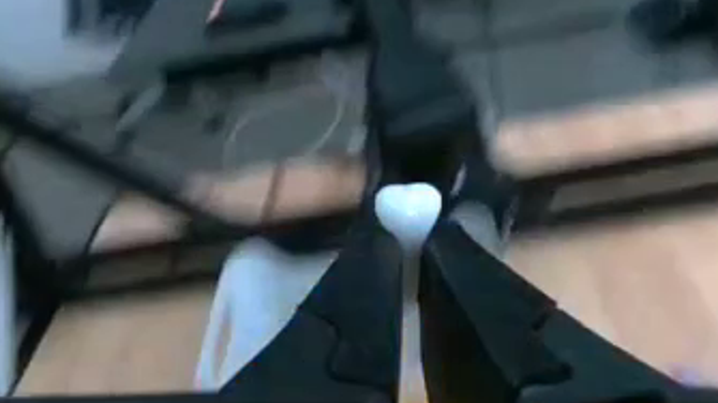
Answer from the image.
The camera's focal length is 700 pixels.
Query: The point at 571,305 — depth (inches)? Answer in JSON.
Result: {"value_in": 20.6}
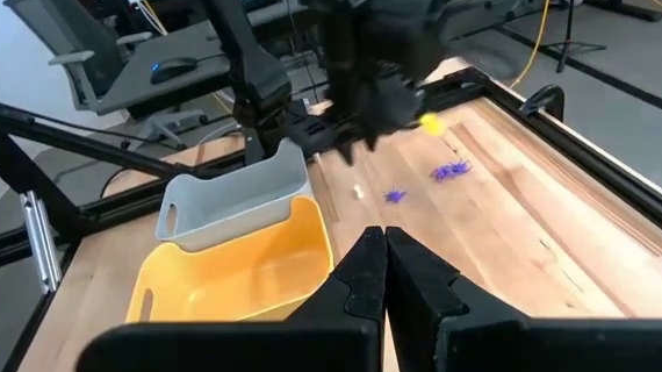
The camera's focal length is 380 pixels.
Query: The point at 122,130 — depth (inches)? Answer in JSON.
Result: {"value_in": 119.8}
